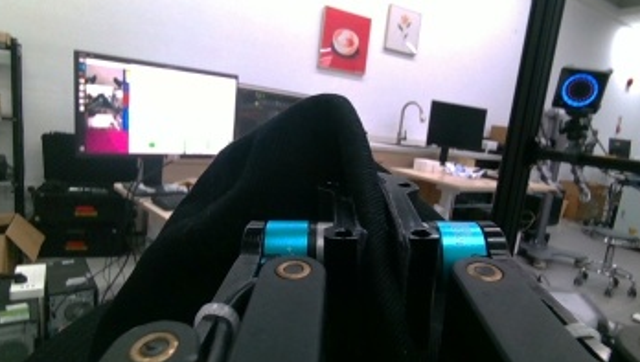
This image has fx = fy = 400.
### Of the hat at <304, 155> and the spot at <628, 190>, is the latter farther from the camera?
yes

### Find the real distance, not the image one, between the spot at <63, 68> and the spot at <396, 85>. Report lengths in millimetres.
about 2564mm

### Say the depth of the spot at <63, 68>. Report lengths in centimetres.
about 243.3cm

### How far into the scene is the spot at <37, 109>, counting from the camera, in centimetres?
about 240.6cm

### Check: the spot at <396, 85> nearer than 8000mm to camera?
yes

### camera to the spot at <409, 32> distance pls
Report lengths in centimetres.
about 361.6cm

